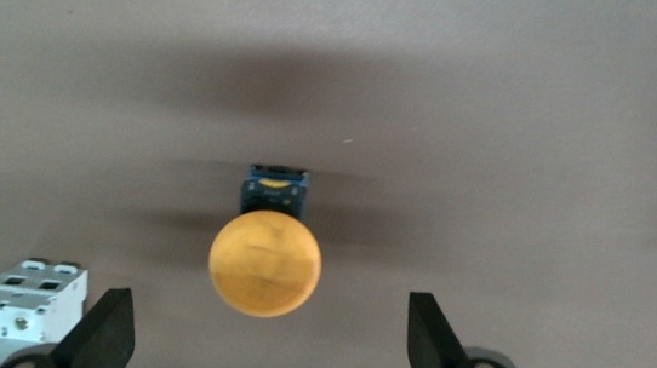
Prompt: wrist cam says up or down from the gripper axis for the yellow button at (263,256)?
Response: Nudge it up.

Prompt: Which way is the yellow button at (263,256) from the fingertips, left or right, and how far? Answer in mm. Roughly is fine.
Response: Maybe 4 mm left.

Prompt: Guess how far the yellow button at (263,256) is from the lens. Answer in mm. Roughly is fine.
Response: About 161 mm from the camera.

